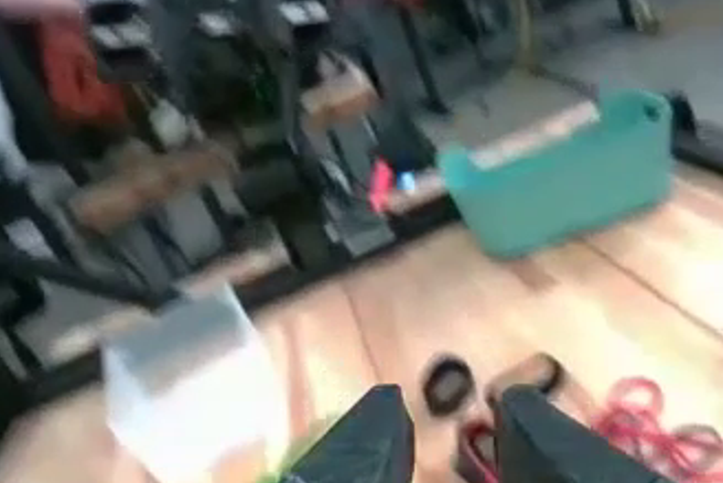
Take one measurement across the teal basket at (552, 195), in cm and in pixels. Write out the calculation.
Actual span ≈ 18.5 cm
Edges: (459, 210), (669, 138)
Span in the image = √((669 - 459)² + (210 - 138)²) = 222 px
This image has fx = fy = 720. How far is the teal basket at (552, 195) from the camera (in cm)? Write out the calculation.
Depth = focal length · actual span / span in the image = 720 · 18.5 / 222 = 60.0 cm
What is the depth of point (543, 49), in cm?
461.5
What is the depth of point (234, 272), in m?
0.884
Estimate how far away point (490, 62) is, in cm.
472.8
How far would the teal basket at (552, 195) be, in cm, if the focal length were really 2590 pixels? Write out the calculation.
Depth = focal length · actual span / span in the image = 2590 · 18.5 / 222 = 215.8 cm
